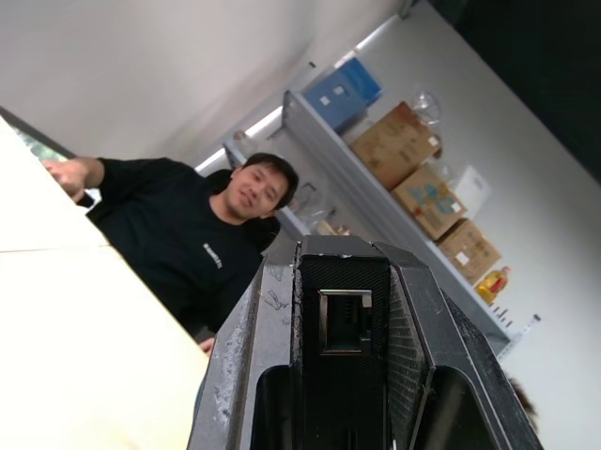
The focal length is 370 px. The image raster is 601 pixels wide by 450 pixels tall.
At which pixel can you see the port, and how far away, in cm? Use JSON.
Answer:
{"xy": [344, 320], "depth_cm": 8.0}

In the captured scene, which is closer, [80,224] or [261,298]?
[261,298]

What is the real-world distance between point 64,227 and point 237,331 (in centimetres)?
58.5

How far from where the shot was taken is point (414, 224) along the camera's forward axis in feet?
4.556

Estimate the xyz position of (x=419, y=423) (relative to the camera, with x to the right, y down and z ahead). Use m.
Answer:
(0.021, 0.035, 0.065)

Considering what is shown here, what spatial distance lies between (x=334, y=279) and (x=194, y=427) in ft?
0.124

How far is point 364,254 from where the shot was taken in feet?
0.268

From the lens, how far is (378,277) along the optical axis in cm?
8.0

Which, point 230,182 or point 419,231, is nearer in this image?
point 230,182

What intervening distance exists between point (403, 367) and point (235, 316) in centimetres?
3.4

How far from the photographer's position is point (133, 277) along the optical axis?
2.219 feet

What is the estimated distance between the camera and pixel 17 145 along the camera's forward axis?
2.054 ft

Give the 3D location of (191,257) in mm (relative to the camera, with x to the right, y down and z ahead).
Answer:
(-286, 80, 967)

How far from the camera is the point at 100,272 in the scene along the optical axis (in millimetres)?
540

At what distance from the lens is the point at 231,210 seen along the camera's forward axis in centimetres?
102.7

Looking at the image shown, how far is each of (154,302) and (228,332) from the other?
67.5cm

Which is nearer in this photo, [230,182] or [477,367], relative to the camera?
[477,367]

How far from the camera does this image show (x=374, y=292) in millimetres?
80
